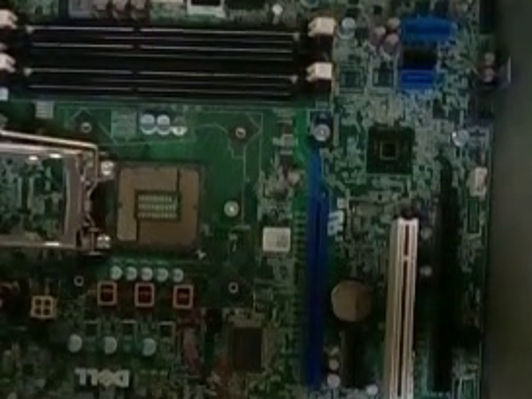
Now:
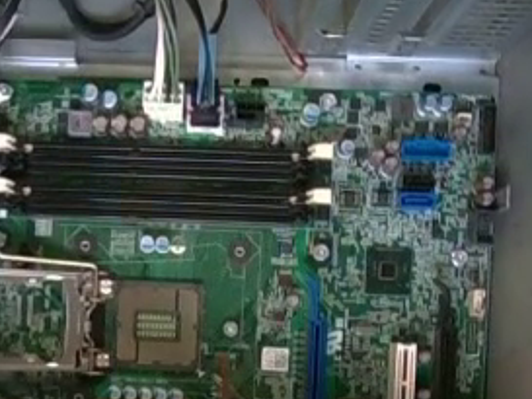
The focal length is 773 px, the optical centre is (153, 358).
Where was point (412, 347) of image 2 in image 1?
[413, 222]
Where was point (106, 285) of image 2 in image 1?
[107, 166]
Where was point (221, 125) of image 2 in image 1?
[222, 5]
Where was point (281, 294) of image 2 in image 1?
[282, 175]
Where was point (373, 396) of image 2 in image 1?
[374, 275]
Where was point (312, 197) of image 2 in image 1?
[314, 72]
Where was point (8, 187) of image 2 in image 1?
[9, 65]
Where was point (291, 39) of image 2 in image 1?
out of view
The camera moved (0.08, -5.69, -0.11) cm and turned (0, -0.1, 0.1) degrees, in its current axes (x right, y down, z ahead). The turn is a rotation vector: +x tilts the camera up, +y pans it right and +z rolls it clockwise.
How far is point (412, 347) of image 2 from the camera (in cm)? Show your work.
Match in image 1: (413, 222)
Lens distortion: small
Without the rotation = (413, 222) rotated by (0, 0.1, -0.1) degrees = (414, 221)
Parallax in y = 221 - 347 = -126 px
Pixels from centre = 221 - 358 = -137 px
Depth = (focal length · move down - pixels from centre · move ahead) / parallax = (773 · (-5.69) - (-137) · (-0.11)) / (-126) = (-4398.37 - 15.07) / (-126) = -4413.44 / (-126) = 35.0 cm
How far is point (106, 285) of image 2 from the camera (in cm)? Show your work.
Match in image 1: (107, 166)
Lens distortion: small
Without the rotation = (107, 166) rotated by (0, 0.1, -0.1) degrees = (108, 166)
Parallax in y = 166 - 285 = -119 px
Pixels from centre = 166 - 358 = -192 px
Depth = (focal length · move down - pixels from centre · move ahead) / parallax = (773 · (-5.69) - (-192) · (-0.11)) / (-119) = (-4398.37 - 21.12) / (-119) = -4419.49 / (-119) = 37.1 cm
